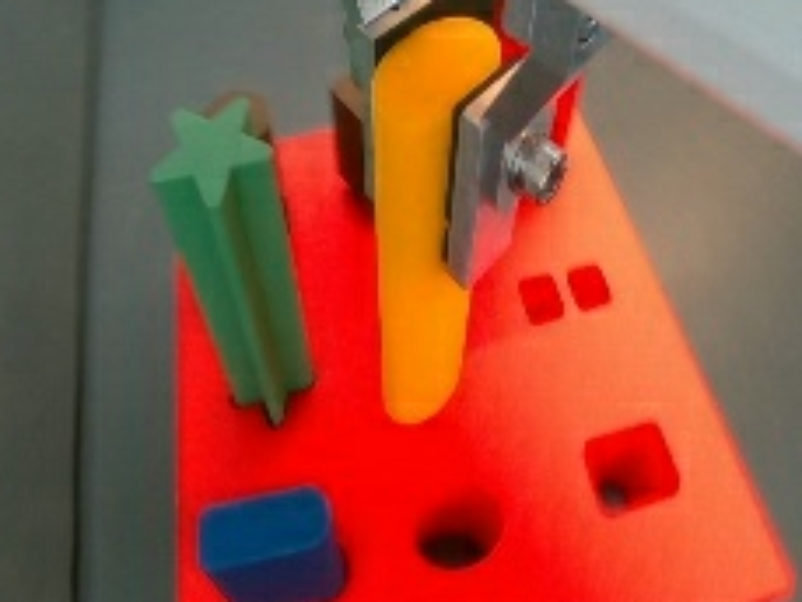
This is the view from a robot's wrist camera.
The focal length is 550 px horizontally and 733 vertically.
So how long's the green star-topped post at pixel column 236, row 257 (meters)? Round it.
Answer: I'd guess 0.10 meters.
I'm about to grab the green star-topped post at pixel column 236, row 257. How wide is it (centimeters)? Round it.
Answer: It measures about 3 centimeters.
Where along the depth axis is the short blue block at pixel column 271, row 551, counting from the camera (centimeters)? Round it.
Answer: I'd estimate 16 centimeters.
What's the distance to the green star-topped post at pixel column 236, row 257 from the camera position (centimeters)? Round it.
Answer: Approximately 17 centimeters.
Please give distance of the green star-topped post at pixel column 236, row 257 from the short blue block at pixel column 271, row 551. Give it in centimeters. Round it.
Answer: Straight line: 7 centimeters.
